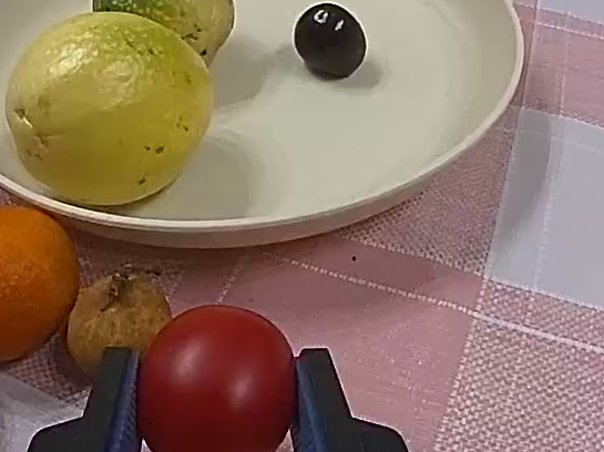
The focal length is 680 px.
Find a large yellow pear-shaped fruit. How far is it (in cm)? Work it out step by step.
Location: (111, 98)
Edges: (47, 189), (163, 25)
Apparent span = √((163 − 47)² + (189 − 25)²) = 201 px
Physical span ≈ 5.2 cm
Depth = focal length × physical span / apparent span = 680 × 5.2 / 201 = 17.6 cm
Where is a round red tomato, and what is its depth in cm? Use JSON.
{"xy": [215, 378], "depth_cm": 10.4}
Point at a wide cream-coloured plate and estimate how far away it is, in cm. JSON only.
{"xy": [295, 157], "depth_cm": 20.4}
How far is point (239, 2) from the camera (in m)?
0.27
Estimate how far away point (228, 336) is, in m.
0.11
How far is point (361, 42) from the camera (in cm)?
21.6
